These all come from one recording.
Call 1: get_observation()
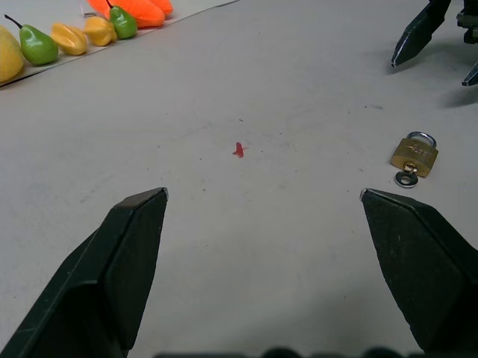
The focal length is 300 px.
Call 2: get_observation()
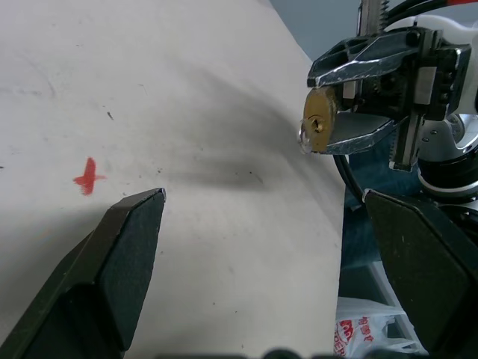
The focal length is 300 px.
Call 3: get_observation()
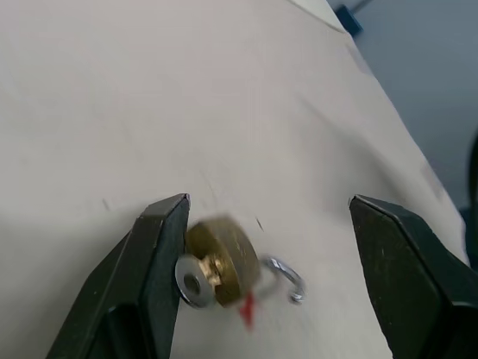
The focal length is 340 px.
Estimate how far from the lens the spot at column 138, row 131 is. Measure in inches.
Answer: About 4.5 in from the camera.
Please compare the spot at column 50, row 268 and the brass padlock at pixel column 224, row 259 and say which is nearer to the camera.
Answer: The spot at column 50, row 268 sits closer.
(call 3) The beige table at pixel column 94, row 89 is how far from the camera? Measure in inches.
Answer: The camera is 4.3 in from the beige table at pixel column 94, row 89.
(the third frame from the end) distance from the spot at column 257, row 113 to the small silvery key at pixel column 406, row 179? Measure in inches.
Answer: Best guess: 4.4 in.
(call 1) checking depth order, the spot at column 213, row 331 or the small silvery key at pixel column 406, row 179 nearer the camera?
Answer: It's the spot at column 213, row 331.
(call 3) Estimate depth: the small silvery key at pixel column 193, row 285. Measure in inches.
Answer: Roughly 3.3 in from the viewpoint.
